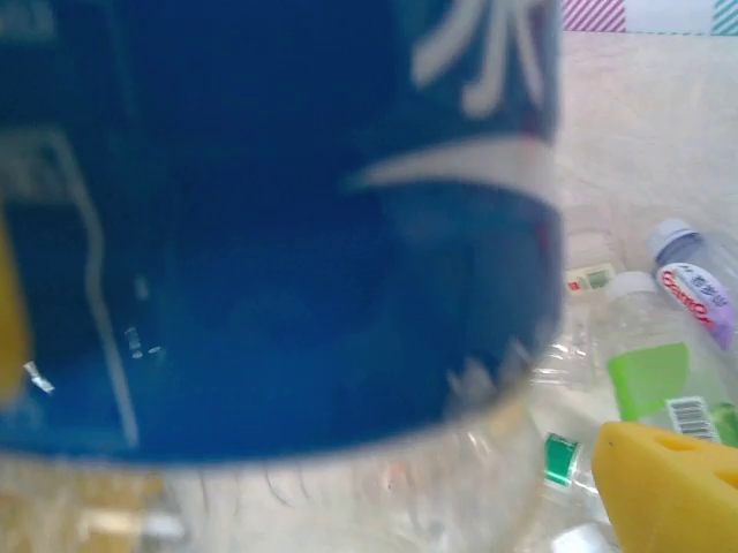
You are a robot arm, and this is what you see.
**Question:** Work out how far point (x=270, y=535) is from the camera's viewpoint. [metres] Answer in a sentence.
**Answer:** Seen from the camera, point (x=270, y=535) lies at a depth of 0.384 m.

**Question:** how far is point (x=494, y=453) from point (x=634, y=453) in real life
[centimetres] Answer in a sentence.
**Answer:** Between point (x=634, y=453) and point (x=494, y=453), the distance is 28.0 cm.

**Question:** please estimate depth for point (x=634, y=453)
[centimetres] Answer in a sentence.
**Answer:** Point (x=634, y=453) lies at roughly 7.9 cm from the camera.

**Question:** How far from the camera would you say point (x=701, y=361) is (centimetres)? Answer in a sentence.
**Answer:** Point (x=701, y=361) has a depth from the camera of 25.7 cm.

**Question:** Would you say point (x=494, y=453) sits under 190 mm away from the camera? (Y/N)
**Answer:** N.

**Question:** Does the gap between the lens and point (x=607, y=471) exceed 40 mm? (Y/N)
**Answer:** Y.

